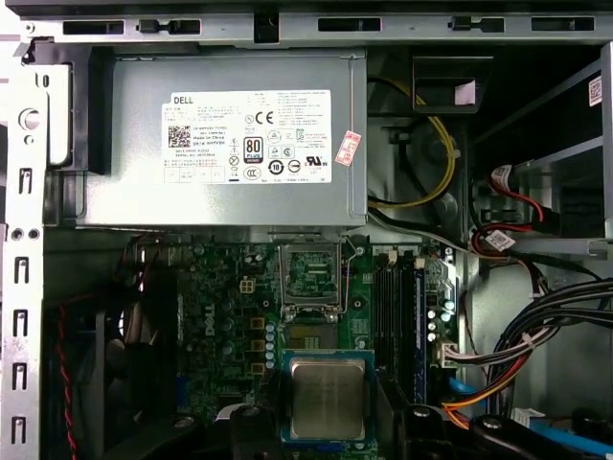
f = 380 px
How far does the cpu at (329,393) sit from the surface at (135,423) (centimeters)?
Answer:
13.7
From the camera's point of view, is the cpu at (329,393) or the surface at (135,423) farther away?
Answer:
surface at (135,423)
Say how far the motherboard at (220,306) is from the surface at (140,405). Give it in centimeters.
Answer:
10.3
The surface at (280,70) from the surface at (103,74), distance (centimeters)?
Answer:
8.0
Could you estimate how far the motherboard at (220,306) is from the camera (centimeters)?
Answer:
30.8
